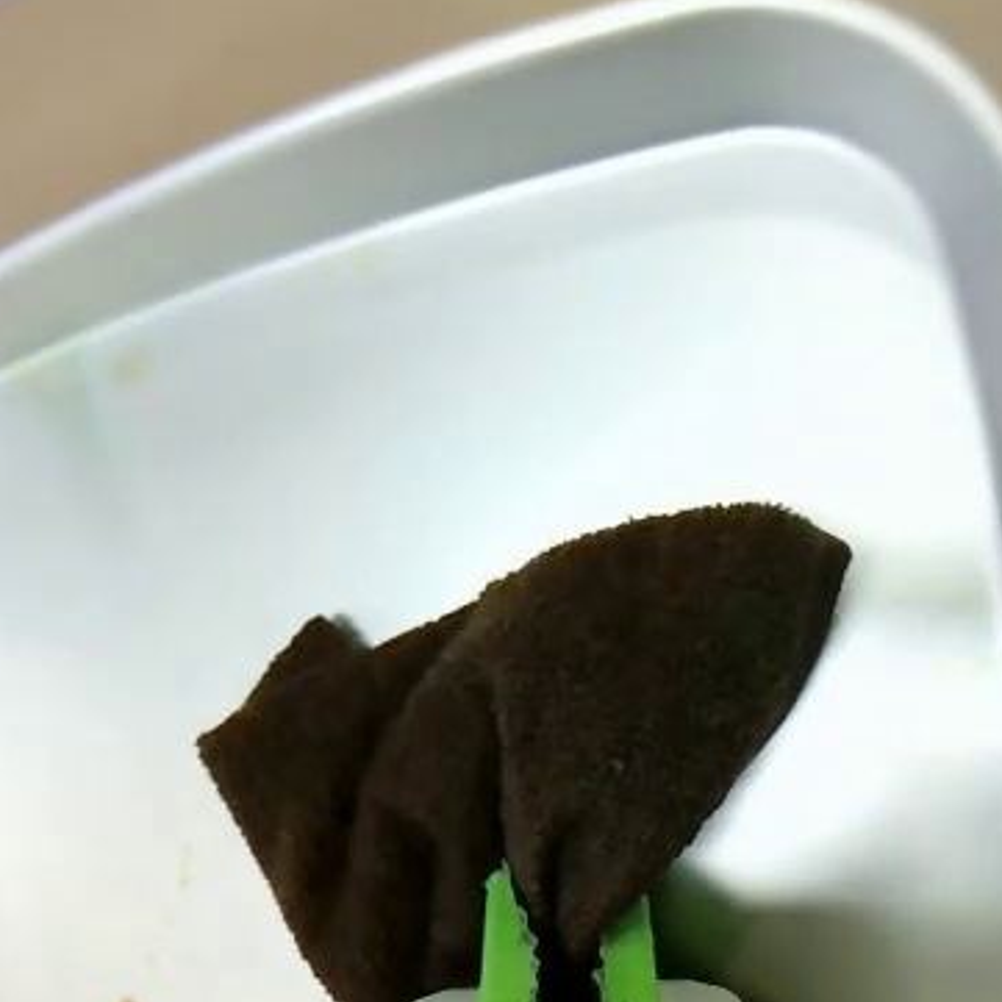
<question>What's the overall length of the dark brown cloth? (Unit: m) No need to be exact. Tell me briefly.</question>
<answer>0.10 metres or so.</answer>
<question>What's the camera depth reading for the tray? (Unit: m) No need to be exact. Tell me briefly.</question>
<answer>Looks like 0.17 metres.</answer>
